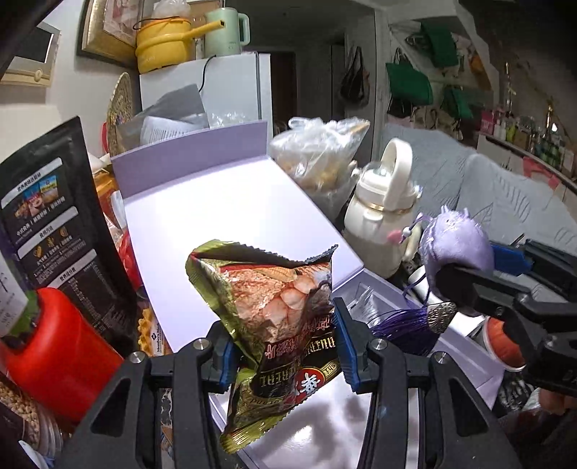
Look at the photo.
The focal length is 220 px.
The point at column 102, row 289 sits 173 mm from the camera.
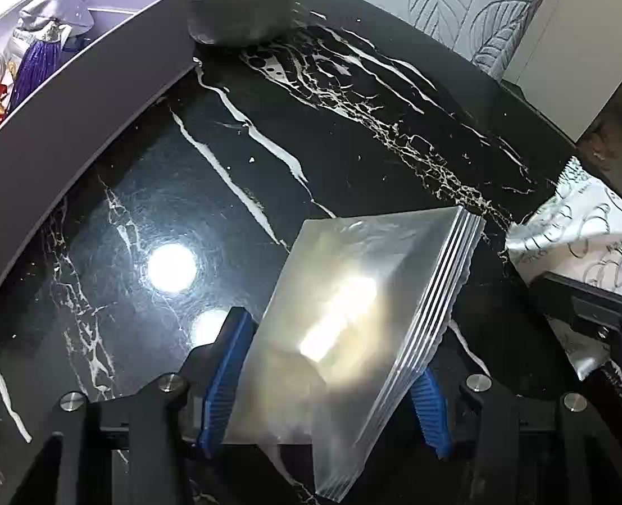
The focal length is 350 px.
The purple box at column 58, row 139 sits 128 mm from the camera.
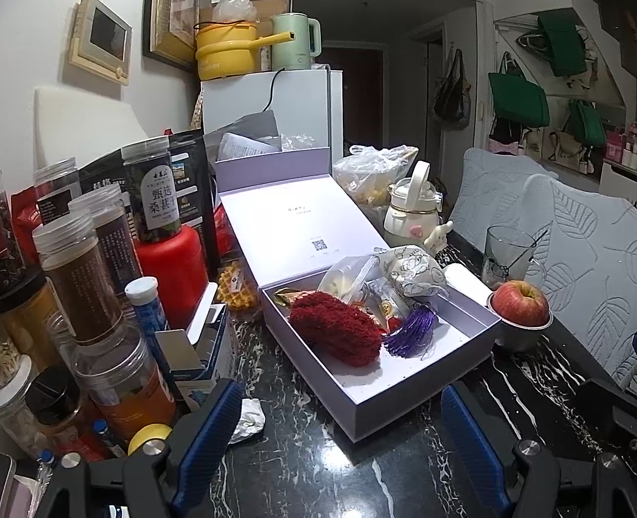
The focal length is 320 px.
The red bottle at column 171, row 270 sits 328 mm from the camera.
